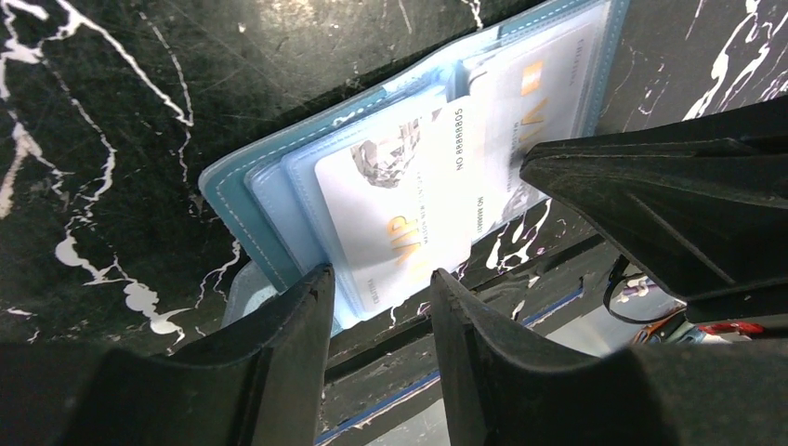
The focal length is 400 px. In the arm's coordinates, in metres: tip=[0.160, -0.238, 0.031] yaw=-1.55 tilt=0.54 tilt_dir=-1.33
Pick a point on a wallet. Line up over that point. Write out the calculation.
Wallet: at (370, 190)
Spot straight below the gripper: (370, 260)
Offset right in the picture ~ 0.002 m
Offset up in the picture ~ 0.034 m
Picture right, in the arm's axes = (cos(yaw), sin(yaw)) = (cos(-1.55), sin(-1.55)) = (0.021, -1.000)
Picture up, in the arm's axes = (-sin(yaw), cos(yaw)) = (1.000, 0.021)
Move = offset right * picture right + offset up * picture up = 0.002 * (0.021, -1.000) + 0.034 * (1.000, 0.021) = (0.034, -0.001) m
Target = tip + move = (0.160, -0.238) + (0.034, -0.001) = (0.194, -0.239) m
Distance to move = sqrt(0.034**2 + (-0.001)**2) = 0.034 m
Lined up already (within 0.02 m)? 0.034 >= 0.02, so no
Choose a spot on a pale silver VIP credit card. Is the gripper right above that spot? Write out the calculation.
Pale silver VIP credit card: at (529, 79)
Spot straight below the gripper: (370, 260)
Offset right in the picture ~ 0.065 m
Offset up in the picture ~ 0.058 m
Picture right, in the arm's axes = (cos(yaw), sin(yaw)) = (cos(-1.55), sin(-1.55)) = (0.021, -1.000)
Picture up, in the arm's axes = (-sin(yaw), cos(yaw)) = (1.000, 0.021)
Move = offset right * picture right + offset up * picture up = 0.065 * (0.021, -1.000) + 0.058 * (1.000, 0.021) = (0.059, -0.064) m
Target = tip + move = (0.160, -0.238) + (0.059, -0.064) = (0.219, -0.302) m
Distance to move = sqrt(0.059**2 + (-0.064)**2) = 0.087 m
Lined up (within 0.02 m)? 0.087 >= 0.02, so no
